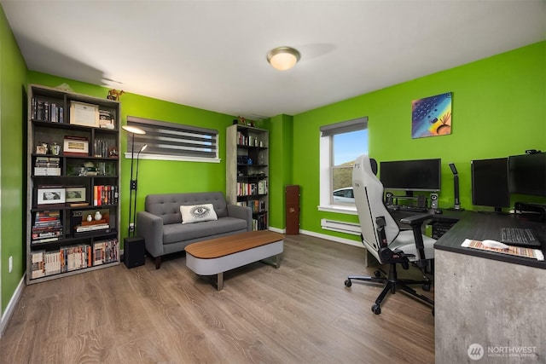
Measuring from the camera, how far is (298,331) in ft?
5.24

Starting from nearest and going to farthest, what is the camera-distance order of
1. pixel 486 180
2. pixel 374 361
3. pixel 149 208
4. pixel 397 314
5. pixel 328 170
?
1. pixel 374 361
2. pixel 397 314
3. pixel 486 180
4. pixel 149 208
5. pixel 328 170

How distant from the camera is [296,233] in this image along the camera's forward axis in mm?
4363

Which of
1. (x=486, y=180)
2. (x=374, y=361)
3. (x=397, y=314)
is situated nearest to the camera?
(x=374, y=361)

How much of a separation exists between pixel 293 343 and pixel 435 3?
269 cm

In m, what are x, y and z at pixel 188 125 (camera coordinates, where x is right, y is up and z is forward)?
(-1.49, 1.00, 3.87)

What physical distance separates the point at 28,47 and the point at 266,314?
3.42 meters

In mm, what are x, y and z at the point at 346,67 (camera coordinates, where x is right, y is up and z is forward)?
(881, 1364, 2611)

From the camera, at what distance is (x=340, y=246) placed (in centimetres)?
357

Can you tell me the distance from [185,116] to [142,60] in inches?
56.5

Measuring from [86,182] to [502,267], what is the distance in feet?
12.9

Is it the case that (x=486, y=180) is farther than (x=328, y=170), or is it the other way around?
(x=328, y=170)

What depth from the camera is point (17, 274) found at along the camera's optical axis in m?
2.05

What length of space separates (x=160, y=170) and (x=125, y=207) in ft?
2.42

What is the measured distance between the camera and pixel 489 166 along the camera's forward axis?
225 centimetres

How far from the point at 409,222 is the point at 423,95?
82.1 inches

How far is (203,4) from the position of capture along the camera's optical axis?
1670 millimetres

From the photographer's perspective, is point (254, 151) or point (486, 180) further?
point (254, 151)

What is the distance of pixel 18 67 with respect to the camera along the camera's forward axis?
2.15 metres

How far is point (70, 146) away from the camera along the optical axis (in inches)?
102

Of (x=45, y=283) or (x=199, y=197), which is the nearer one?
(x=45, y=283)

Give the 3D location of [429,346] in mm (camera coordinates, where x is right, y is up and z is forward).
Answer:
(1017, -1070, 1422)

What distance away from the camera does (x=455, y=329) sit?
3.57 ft
